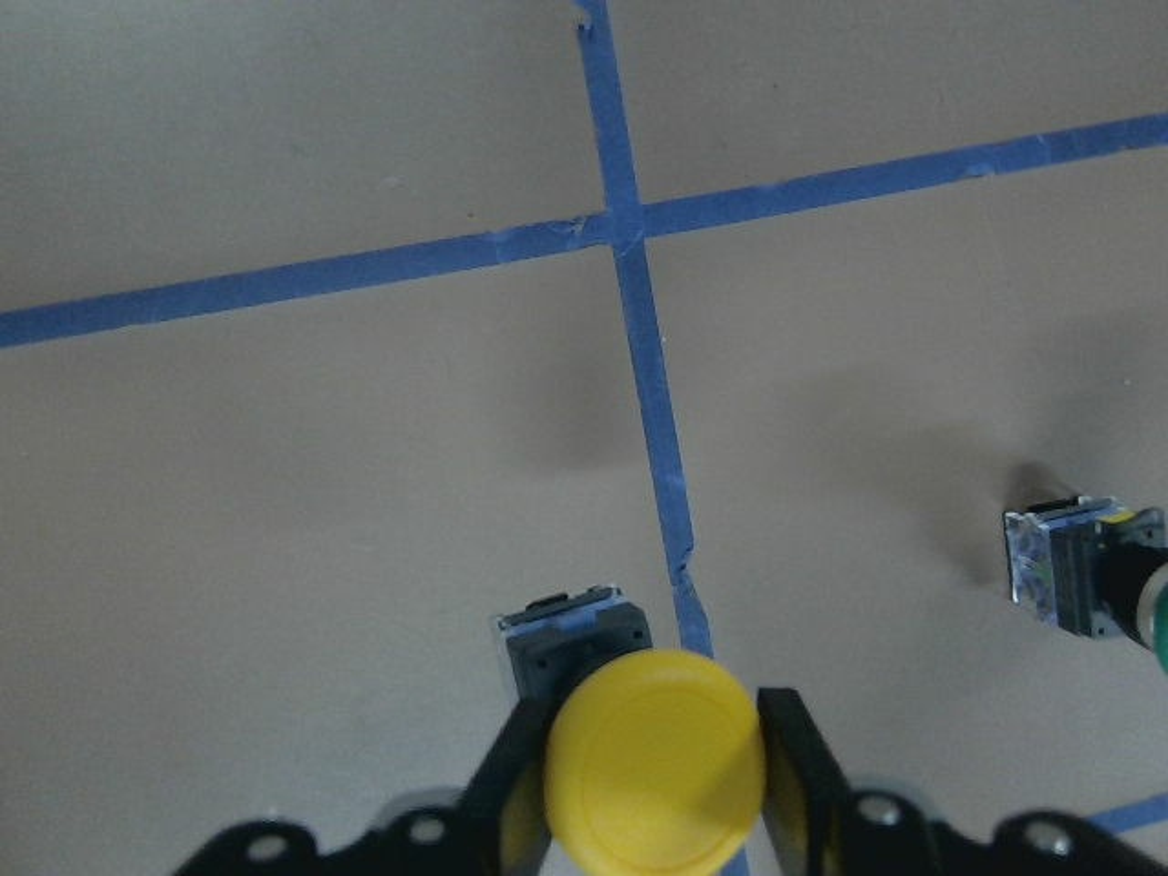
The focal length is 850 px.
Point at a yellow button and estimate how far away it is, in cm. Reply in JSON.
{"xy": [654, 771], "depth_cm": 13.9}
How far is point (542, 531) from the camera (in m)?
0.268
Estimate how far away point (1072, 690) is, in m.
0.291
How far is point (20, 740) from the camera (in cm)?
26.1
